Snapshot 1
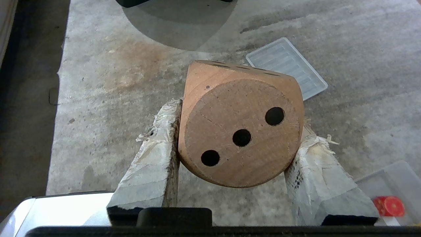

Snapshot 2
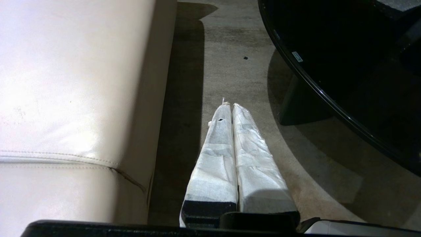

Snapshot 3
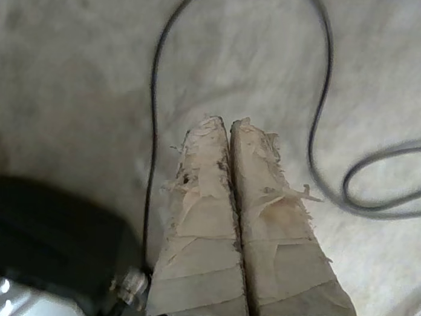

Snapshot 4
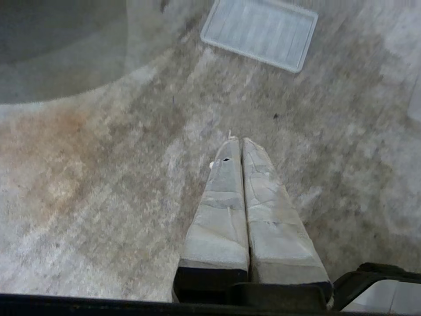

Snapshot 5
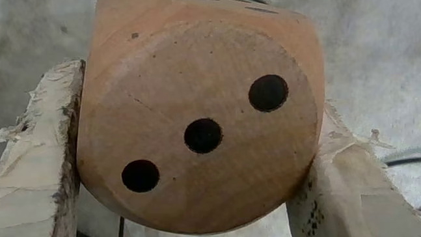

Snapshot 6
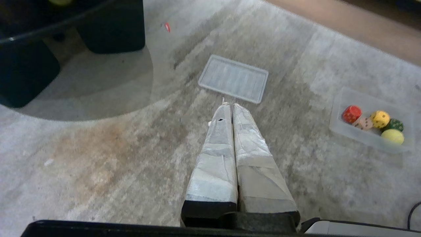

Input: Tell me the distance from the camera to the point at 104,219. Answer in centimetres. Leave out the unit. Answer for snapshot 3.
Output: 48.6
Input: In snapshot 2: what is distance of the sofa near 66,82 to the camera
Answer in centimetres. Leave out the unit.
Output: 33.3
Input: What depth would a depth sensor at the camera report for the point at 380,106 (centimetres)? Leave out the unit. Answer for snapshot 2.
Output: 34.3
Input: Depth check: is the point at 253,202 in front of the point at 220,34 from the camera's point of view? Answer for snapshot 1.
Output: yep
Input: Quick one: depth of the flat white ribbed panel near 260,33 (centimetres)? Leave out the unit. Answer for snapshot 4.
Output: 74.0
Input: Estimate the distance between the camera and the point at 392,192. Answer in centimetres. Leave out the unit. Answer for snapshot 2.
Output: 71.0
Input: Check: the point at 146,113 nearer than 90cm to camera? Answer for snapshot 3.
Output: yep
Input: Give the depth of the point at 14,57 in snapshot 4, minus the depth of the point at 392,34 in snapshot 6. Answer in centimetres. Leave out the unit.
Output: -42.1
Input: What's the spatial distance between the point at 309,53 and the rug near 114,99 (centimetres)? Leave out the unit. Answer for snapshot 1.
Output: 76.7
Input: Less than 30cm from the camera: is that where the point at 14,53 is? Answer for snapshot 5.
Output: nope
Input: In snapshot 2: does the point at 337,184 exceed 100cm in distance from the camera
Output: nope
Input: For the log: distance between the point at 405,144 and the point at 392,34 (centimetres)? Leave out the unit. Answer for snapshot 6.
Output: 69.0
